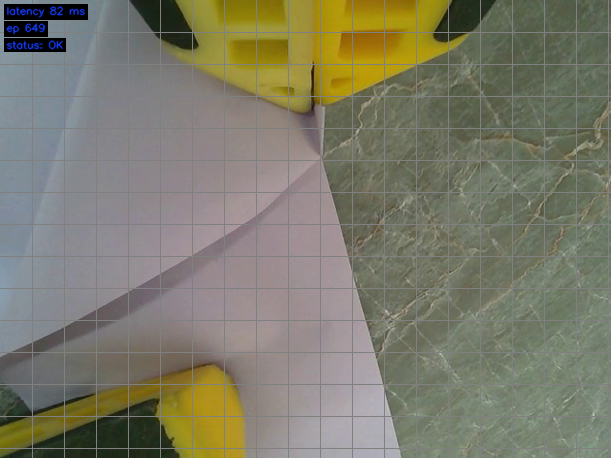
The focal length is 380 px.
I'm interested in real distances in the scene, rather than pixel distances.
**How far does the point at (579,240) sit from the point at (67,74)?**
160 mm or so.

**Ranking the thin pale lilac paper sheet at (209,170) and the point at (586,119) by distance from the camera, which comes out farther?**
The point at (586,119).

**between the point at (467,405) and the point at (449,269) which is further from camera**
The point at (467,405).

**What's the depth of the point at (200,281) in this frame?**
Somewhere near 101 mm.

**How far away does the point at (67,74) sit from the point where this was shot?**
It's roughly 80 mm from the lens.

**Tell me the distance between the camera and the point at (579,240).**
Looks like 131 mm.

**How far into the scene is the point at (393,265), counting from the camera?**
The depth is 117 mm.

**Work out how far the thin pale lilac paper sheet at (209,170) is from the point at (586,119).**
approx 116 mm

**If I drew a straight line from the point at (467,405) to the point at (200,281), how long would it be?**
Approximately 113 mm.

